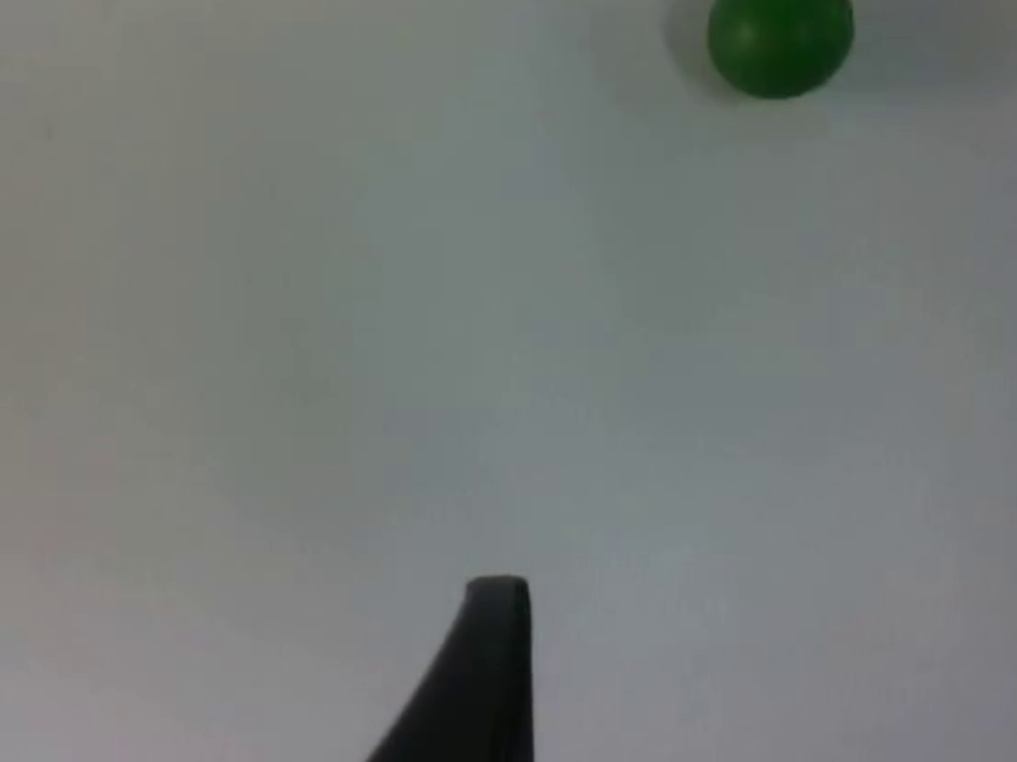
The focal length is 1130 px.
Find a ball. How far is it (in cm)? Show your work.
Location: (779, 28)
Opposite edges: (707, 28), (855, 28)
Size in pixels = 855 − 707 = 148 px
Physical size ≈ 4.4 cm
Depth = focal length × physical size ÷ size in pixels = 1130 × 4.4 ÷ 148 = 33.6 cm
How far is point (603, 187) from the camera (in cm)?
36.6
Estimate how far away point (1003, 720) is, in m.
0.365
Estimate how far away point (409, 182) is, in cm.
35.6
